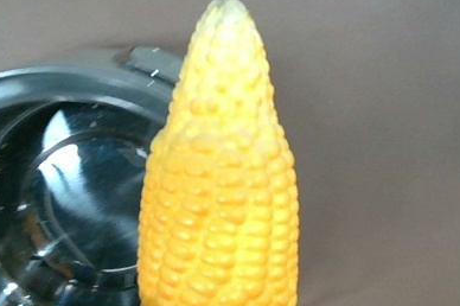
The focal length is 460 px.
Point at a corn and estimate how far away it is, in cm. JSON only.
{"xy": [218, 223], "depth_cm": 11.1}
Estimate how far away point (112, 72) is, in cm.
23.8
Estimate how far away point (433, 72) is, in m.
0.38
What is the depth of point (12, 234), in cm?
34.8
